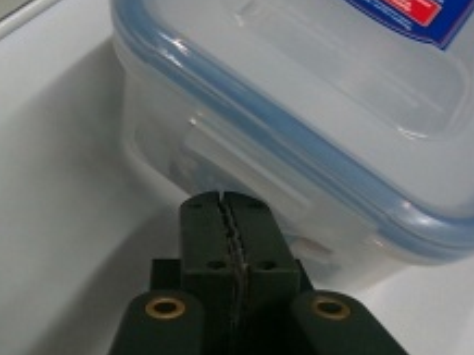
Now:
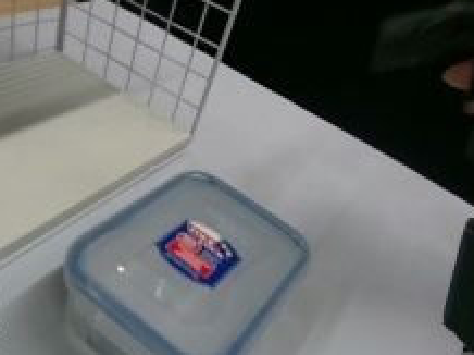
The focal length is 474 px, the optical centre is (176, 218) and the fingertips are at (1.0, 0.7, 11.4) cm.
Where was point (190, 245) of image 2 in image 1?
out of view
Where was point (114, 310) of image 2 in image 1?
[236, 104]
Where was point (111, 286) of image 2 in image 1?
[223, 49]
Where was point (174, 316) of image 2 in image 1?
[375, 113]
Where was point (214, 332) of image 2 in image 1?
[465, 146]
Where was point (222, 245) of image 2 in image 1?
out of view
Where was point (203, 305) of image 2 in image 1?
[432, 86]
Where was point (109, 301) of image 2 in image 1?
[222, 83]
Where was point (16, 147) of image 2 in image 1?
out of view
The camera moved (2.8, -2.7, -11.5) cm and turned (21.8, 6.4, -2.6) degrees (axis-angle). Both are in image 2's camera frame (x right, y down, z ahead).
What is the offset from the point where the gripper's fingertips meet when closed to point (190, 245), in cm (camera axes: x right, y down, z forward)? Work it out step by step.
Match in image 1: out of view, so can't triangulate
Depth ~ 24.1 cm
Right of the camera = (x - centre x) * depth / focal length = (190 - 176) * 24.1 / 474 = 0.7 cm
Down from the camera = (y - centre y) * depth / focal length = (245 - 218) * 24.1 / 474 = 1.4 cm
From the fingertips = (right, down, depth) - fingertips = (0.7, 1.4, 24.1) - (1.0, 0.7, 11.4) = (-0.3, 0.7, 12.7) cm
Between the fingers? no
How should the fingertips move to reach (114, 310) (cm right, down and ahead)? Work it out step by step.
Match in image 1: (236, 104)
Lens distortion: small
Corrected for the turn = (236, 104) rotated by (-21.8, -6.4, 2.6) degrees = (182, 289)
Disparity in x = 182 - 114 = 68 px
Pixels from centre = 182 - 176 = 6 px
Depth = (focal length * move right - pixels from centre * move ahead) / disparity = (474 * 2.8 - 6 * (-11.5)) / 68 = (1327.2 - (-69)) / 68 = 1396.2 / 68 = 20.5 cm
Right of the camera = (x - centre x) * depth / focal length = (114 - 176) * 20.5 / 474 = -2.7 cm
Down from the camera = (y - centre y) * depth / focal length = (310 - 218) * 20.5 / 474 = 4.0 cm
From the fingertips = (right, down, depth) - fingertips = (-2.7, 4.0, 20.5) - (1.0, 0.7, 11.4) = (-3.7, 3.3, 9.1) cm
Between the fingers? no
